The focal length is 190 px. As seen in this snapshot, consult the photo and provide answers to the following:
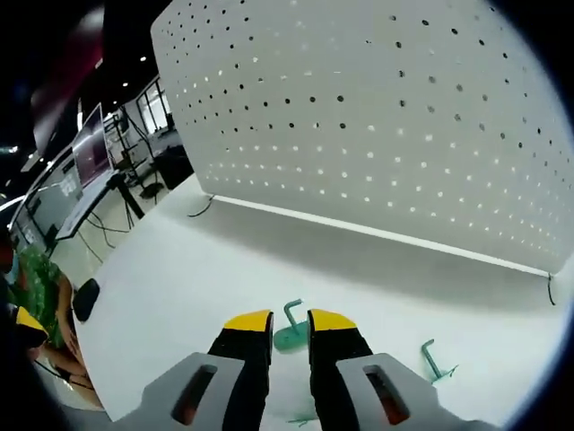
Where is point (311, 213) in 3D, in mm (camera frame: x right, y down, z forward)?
(28, -12, 245)

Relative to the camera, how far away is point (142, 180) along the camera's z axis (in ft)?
9.669

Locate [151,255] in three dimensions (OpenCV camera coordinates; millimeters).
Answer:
(-235, 56, 255)

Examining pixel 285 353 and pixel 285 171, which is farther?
pixel 285 171

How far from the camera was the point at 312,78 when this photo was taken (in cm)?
12.8

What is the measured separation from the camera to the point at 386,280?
0.169 metres

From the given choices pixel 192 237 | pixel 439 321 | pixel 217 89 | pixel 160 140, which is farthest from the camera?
pixel 160 140

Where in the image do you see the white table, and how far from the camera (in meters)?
(179, 278), 0.213 meters

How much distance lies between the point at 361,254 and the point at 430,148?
0.132 m

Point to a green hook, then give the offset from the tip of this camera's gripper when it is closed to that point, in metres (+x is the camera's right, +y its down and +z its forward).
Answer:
(291, 334), offset (-0.010, 0.042, 0.017)

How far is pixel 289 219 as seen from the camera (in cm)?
26.1

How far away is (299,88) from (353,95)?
0.163 feet

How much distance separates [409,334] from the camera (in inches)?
4.83

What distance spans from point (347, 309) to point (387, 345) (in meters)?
0.053

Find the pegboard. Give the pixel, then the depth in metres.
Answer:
[377, 117], 0.128 metres

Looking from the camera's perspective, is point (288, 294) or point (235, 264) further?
point (235, 264)

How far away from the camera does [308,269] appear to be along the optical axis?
0.649 feet

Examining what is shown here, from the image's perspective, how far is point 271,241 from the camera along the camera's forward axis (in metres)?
0.238

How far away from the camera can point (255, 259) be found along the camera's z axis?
221 mm

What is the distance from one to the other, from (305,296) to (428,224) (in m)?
0.153
